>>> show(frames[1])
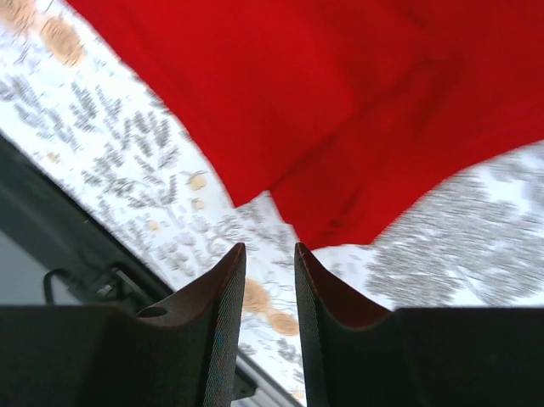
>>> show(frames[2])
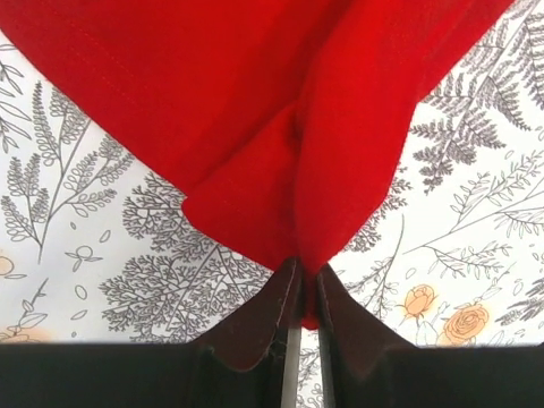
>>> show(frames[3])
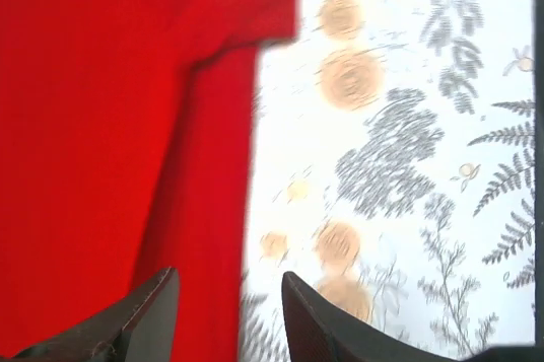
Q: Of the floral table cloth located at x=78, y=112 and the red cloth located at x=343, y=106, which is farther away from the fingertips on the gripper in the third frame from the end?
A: the floral table cloth
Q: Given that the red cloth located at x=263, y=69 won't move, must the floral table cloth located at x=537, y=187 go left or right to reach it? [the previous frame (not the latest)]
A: left
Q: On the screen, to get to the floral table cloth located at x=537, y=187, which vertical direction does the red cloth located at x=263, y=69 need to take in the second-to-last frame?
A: down
